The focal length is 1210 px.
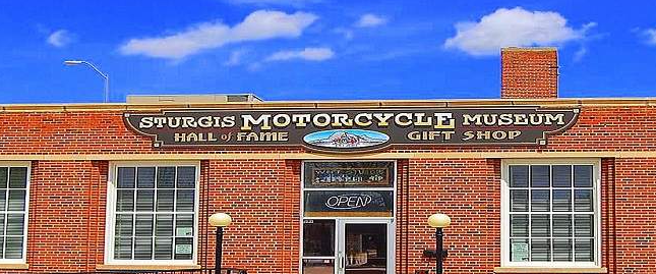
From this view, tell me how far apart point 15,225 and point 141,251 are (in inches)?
109

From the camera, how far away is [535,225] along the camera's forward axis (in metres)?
23.9

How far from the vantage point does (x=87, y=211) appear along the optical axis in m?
24.9

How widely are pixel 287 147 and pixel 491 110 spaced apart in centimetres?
418

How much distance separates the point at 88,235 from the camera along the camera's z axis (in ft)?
81.6

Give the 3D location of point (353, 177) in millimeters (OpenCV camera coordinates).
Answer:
(516, 822, 24457)

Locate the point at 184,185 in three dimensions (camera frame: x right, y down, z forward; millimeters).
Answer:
(-2953, 1004, 25014)

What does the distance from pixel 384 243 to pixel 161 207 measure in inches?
185

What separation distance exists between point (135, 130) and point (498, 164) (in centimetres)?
742

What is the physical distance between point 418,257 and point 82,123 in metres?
7.43

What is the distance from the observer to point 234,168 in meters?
24.6

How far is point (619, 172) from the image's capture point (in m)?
23.4

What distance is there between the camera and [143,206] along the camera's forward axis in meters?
25.1

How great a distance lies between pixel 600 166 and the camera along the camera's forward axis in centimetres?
2372

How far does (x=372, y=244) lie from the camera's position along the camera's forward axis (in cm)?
2436

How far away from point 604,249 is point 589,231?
47cm

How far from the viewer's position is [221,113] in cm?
2465

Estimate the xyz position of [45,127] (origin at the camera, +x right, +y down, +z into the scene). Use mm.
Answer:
(-5860, -193, 25214)
